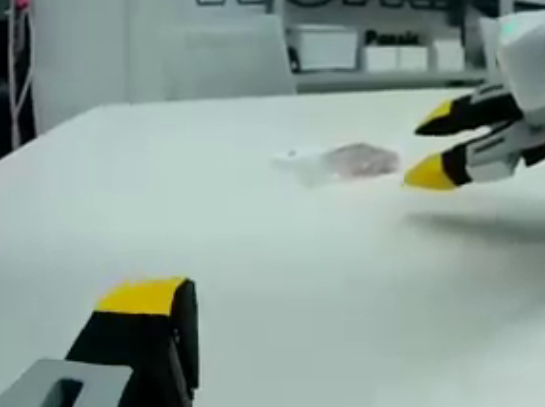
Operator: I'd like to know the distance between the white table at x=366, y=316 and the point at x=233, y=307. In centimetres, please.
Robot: 8.1 cm
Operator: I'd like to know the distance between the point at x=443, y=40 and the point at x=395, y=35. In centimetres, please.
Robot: 44.4 cm
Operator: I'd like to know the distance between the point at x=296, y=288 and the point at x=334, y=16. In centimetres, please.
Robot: 283.0 cm
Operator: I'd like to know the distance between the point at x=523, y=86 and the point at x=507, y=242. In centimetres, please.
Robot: 12.7 cm
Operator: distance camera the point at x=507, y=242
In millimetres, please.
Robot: 275 mm
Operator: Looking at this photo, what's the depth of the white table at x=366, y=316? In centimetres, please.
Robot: 22.8 cm
